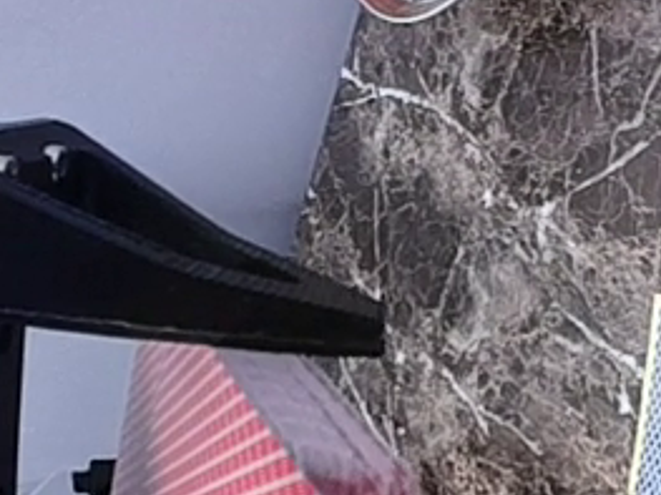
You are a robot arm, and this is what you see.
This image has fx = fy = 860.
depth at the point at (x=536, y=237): 14.0in
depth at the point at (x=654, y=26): 11.8in
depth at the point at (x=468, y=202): 15.9in
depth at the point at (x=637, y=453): 10.5in
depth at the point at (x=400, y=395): 17.6in
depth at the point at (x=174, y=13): 21.1in
